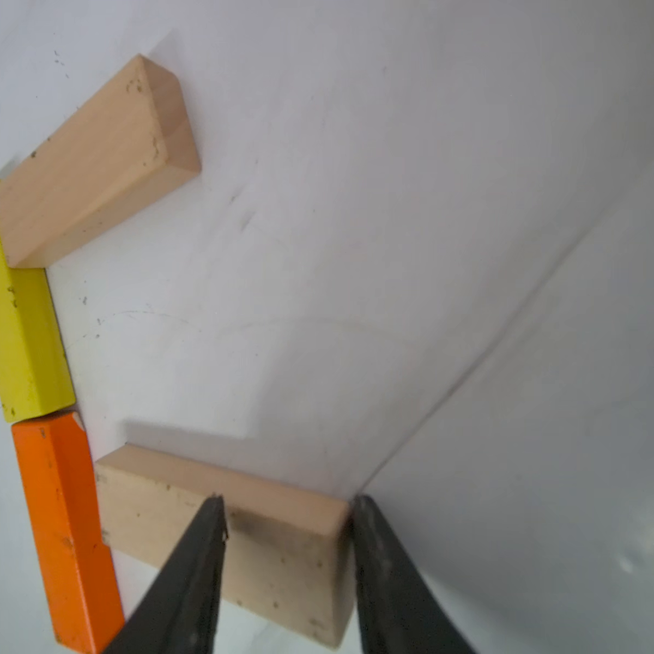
The gap from the gripper tips to the plain wooden beige block at 121,155 is around 10.4 cm.
The orange plank at 55,466 lies ahead of the gripper tips, along the gripper axis, by 3.5 cm.
The side of the gripper that the orange plank at 55,466 is on is the left.
